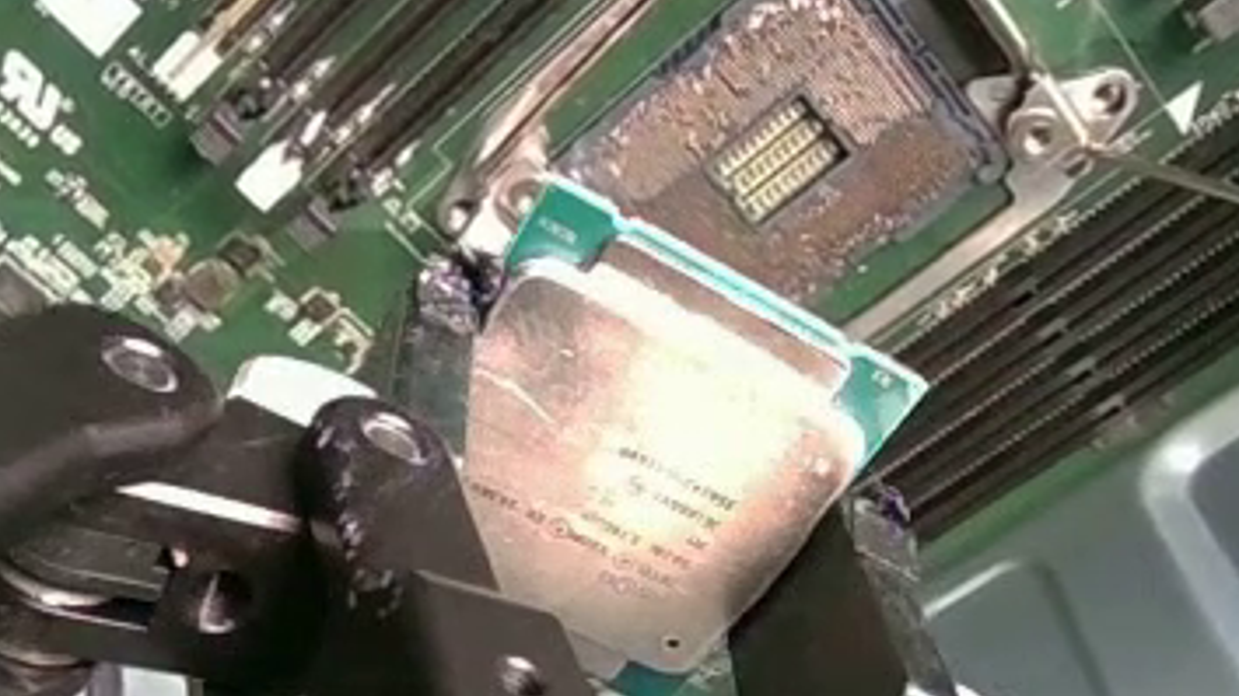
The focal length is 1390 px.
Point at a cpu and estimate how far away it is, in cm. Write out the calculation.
Pixel: (652, 491)
Endpoints: (472, 357), (799, 547)
Span in the image = sqrt((799 - 472)**2 + (547 - 357)**2) = 378 px
Real span ~ 4.0 cm
Depth = focal length * real span / span in the image = 1390 * 4.0 / 378 = 14.7 cm
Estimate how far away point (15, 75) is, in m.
0.232
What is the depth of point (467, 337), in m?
0.144
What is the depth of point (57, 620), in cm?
10.8
